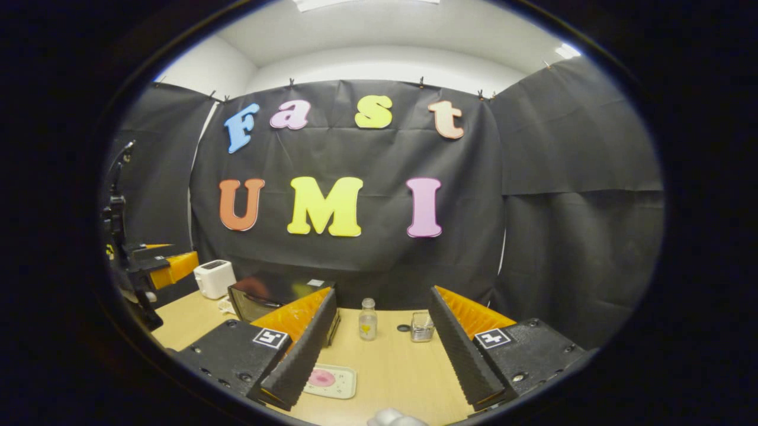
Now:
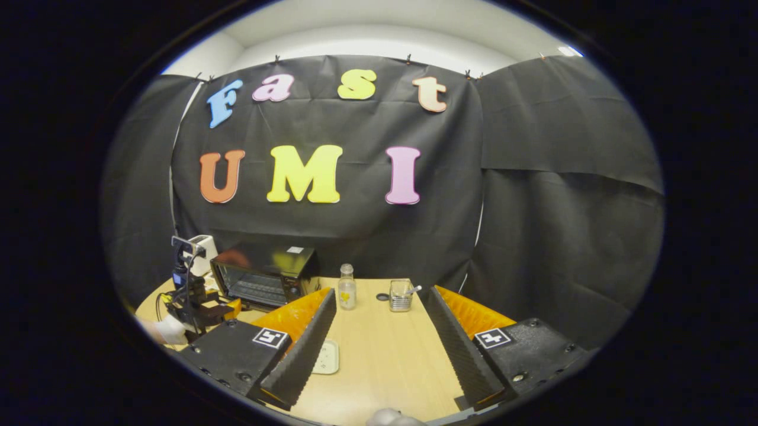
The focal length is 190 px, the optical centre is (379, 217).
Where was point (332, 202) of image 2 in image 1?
[353, 236]
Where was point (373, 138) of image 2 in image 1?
[393, 169]
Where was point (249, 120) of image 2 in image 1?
[267, 148]
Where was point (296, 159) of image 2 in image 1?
[316, 191]
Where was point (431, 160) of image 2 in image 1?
[452, 190]
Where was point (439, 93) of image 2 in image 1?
[455, 118]
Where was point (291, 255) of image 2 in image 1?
[311, 287]
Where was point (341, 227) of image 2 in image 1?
[363, 260]
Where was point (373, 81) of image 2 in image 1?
[389, 108]
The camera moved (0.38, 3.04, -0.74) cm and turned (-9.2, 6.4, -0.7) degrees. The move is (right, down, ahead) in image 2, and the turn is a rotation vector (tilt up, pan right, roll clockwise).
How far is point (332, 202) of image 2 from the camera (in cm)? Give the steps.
Same point in image 1: (353, 236)
Lens distortion: small
Without the rotation = (353, 236) rotated by (9.2, -6.4, 0.7) degrees = (331, 205)
Shift in y = 205 - 202 = 3 px, too small to triangulate
Depth by eye ≈ 85.4 cm
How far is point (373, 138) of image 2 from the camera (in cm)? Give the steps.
Same point in image 1: (393, 169)
Lens distortion: too large to triangulate
Depth by eye ≈ 83.6 cm
